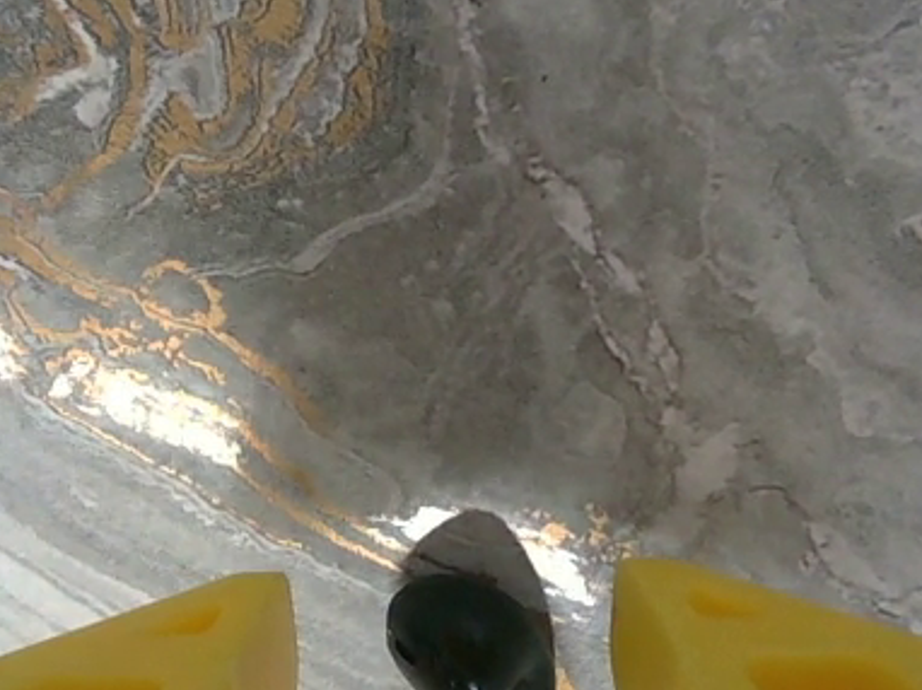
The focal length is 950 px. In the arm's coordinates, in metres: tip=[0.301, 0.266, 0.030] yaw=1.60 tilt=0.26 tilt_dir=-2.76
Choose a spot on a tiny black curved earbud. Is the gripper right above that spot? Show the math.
Tiny black curved earbud: at (469, 647)
Going straight down, the gripper lands at: (465, 535)
Gap right in the image ≈ 0.001 m
Gap up in the image ≈ -0.009 m
Image right, in the arm's axes = (cos(yaw), sin(yaw)) = (cos(1.60), sin(1.60)) = (-0.029, 1.000)
Image up, in the arm's axes = (-sin(yaw), cos(yaw)) = (-1.000, -0.029)
Move = gap right × image right + gap up × image up = 0.001 × (-0.029, 1.000) + (-0.009) × (-1.000, -0.029) = (0.009, 0.001) m
Goal = tip + move = (0.301, 0.266) + (0.009, 0.001) = (0.310, 0.267) m
Length of the move = √(0.009² + 0.001²) = 0.009 m
Lined up (within 0.02 m)? 0.009 < 0.02, so yes
